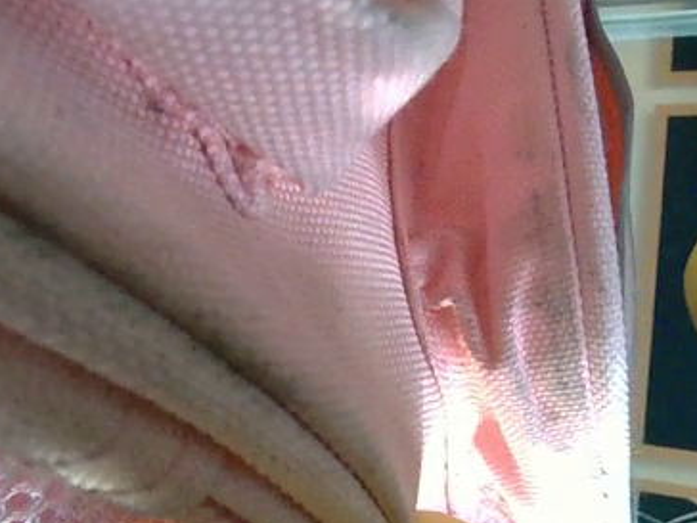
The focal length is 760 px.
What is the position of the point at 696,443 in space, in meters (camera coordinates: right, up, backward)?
(0.310, -0.162, -0.670)

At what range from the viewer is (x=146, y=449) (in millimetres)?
63

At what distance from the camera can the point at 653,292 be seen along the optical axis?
27.60 inches

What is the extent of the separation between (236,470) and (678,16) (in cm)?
75.8

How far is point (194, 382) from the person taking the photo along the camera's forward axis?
63 millimetres

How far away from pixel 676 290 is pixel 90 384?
2.329 feet

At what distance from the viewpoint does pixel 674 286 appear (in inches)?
27.36

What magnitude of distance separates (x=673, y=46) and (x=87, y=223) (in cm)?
76.8

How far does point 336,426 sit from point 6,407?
0.095 feet

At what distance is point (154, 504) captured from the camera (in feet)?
0.21

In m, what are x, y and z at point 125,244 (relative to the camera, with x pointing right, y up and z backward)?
(-0.018, 0.001, -0.062)

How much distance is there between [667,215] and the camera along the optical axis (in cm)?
70.6

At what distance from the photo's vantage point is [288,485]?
67mm

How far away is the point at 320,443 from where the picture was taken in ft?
0.23
